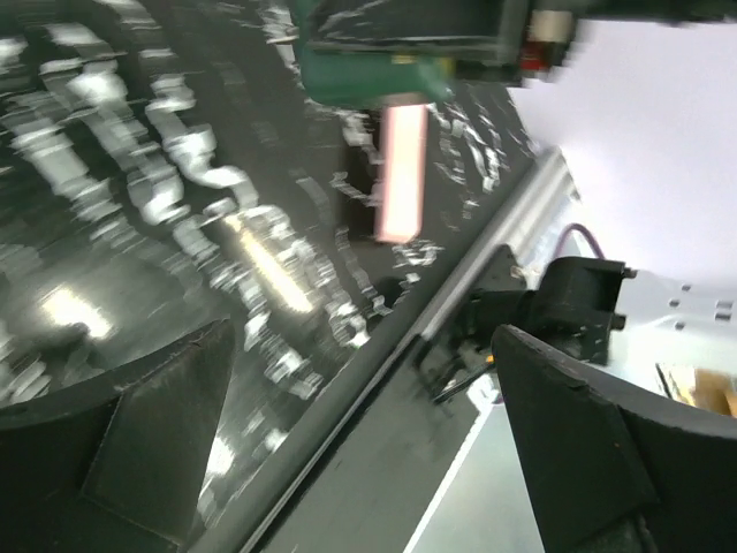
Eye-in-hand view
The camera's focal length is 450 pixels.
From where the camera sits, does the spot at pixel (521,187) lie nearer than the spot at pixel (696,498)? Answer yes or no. No.
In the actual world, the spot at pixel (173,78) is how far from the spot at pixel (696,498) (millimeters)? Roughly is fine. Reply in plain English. approx 338 millimeters
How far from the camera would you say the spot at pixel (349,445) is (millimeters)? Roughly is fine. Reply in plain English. Close to 365 millimeters.
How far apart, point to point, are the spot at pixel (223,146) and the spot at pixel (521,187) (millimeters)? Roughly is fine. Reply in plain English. About 396 millimeters.
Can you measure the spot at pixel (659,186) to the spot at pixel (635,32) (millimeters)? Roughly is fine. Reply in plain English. 200 millimeters
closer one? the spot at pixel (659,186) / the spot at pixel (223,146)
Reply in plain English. The spot at pixel (223,146) is closest.
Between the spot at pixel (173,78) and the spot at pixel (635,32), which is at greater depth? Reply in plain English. The spot at pixel (635,32) lies farther out.
